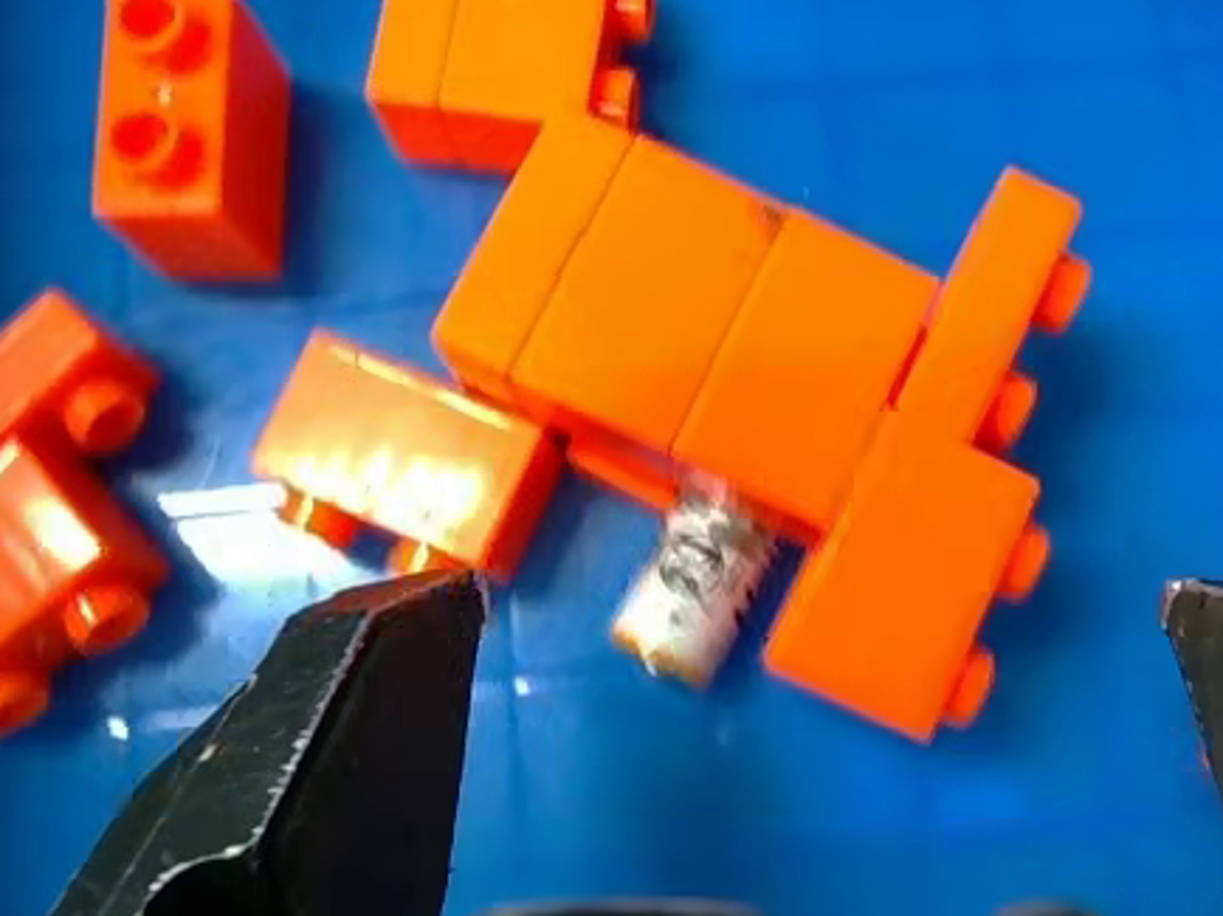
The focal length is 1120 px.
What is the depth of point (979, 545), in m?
0.109
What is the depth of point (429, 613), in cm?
9.2
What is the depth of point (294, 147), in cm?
13.9
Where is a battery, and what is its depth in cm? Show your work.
Location: (688, 576)
Opposite edges: (652, 561), (749, 613)
Span in the image = √((749 − 652)² + (613 − 561)²) = 110 px
True span ≈ 1.2 cm
Depth = focal length × true span / span in the image = 1120 × 1.2 / 110 = 12.2 cm
